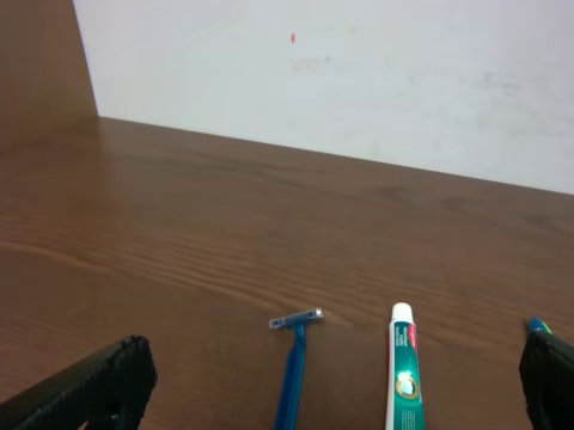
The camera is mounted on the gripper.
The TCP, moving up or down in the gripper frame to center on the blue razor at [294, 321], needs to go 0.15 m down.
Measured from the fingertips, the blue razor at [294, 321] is 0.23 m away.
